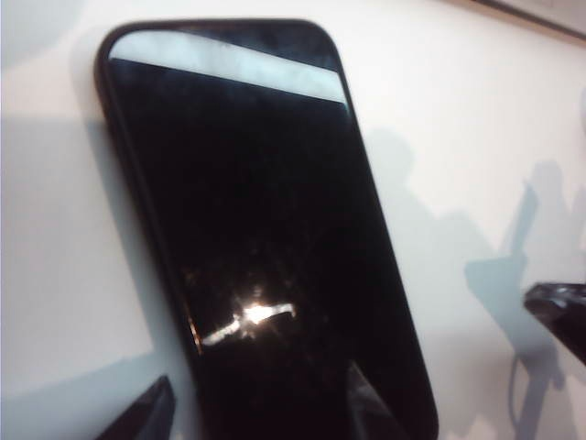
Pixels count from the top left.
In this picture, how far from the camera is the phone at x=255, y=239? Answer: approximately 0.117 m
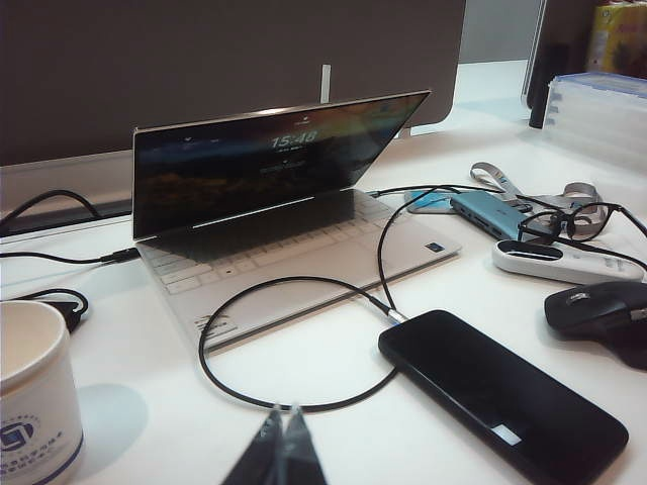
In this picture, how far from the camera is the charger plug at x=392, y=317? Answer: approximately 0.393 m
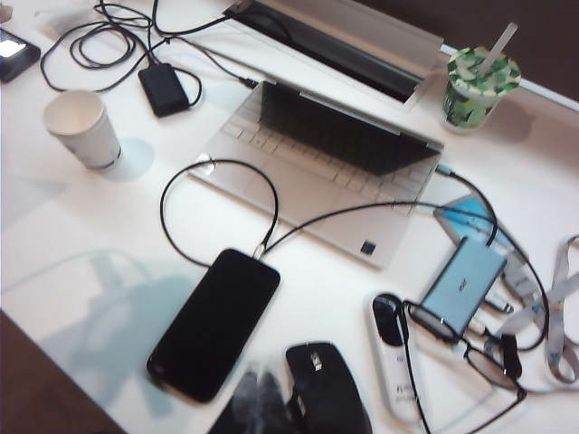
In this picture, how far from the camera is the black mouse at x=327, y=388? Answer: approximately 0.390 m
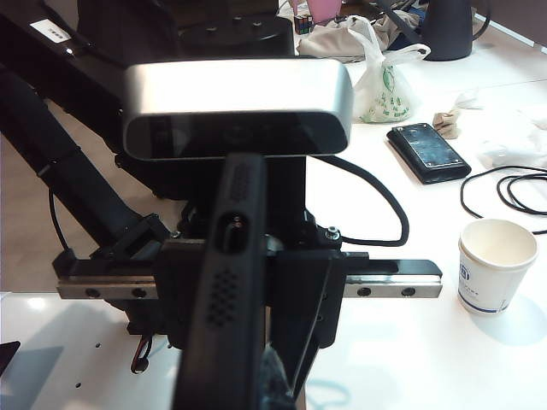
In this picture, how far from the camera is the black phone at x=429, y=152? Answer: approximately 0.689 m
